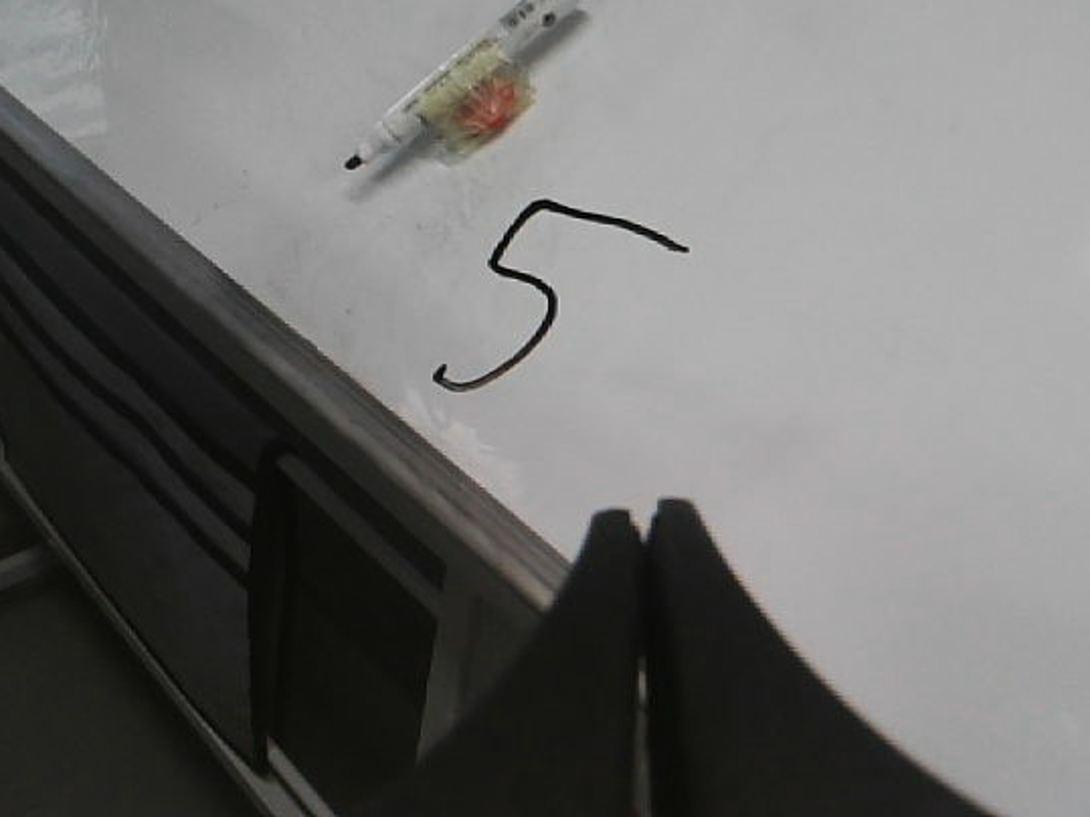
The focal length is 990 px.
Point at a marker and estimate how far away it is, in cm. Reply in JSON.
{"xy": [468, 100], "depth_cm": 42.3}
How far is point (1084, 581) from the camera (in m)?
0.291
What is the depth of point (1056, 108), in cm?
34.4
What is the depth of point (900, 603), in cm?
30.6
